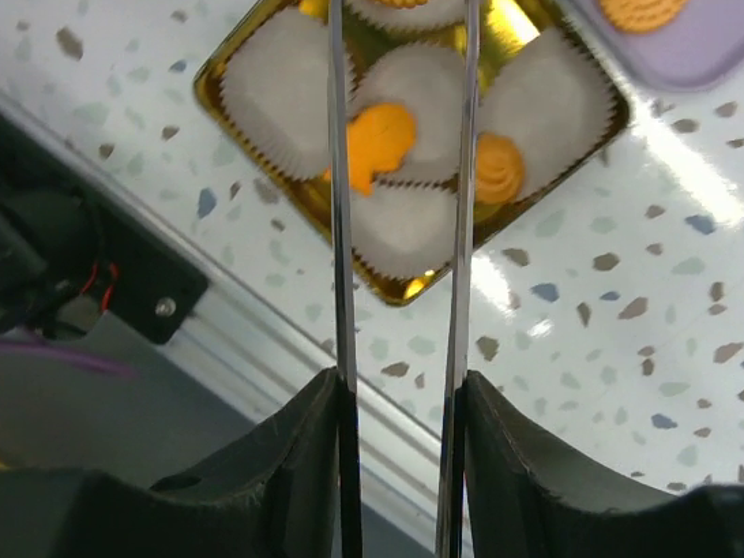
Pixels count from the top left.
From the camera's view, does the orange cookie @ column 634, row 6 add to the count of things on the gripper's right side?
yes
Would you need to add to the lilac tray @ column 728, row 19's x-coordinate to reach the centre's x?
no
In a left-right mirrored copy of this photo, which side shows the orange cookie @ column 634, row 6, left or right?
left
Looking at this photo directly, which side of the picture is the lilac tray @ column 728, row 19 on, left or right?
right
